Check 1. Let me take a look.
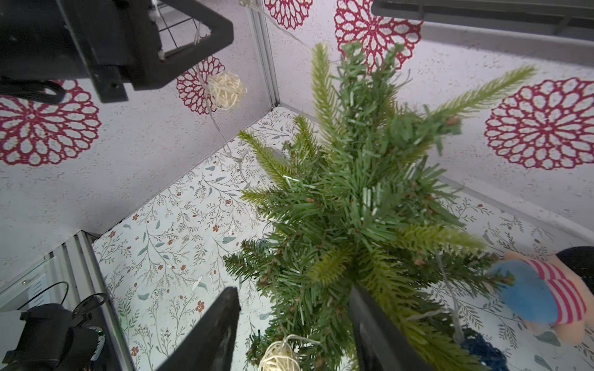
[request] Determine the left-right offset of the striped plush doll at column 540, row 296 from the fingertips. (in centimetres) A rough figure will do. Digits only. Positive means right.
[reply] 36
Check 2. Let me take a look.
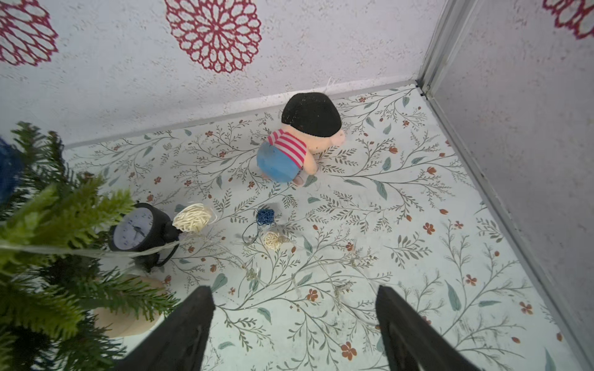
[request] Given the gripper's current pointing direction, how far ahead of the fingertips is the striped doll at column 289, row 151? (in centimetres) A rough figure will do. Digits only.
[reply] 28
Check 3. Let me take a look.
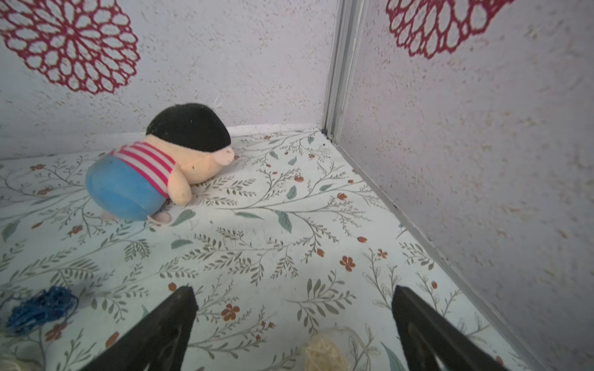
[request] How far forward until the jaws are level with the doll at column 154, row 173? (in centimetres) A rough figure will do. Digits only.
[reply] 15
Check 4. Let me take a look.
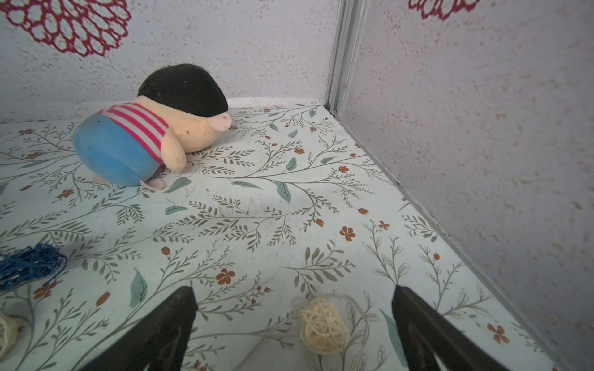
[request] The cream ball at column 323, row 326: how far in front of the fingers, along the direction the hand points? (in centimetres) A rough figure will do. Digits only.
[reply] 2
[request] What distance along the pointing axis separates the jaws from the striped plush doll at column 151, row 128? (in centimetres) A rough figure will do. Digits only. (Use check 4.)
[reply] 17
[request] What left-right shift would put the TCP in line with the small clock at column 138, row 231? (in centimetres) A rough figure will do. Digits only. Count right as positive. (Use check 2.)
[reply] -27
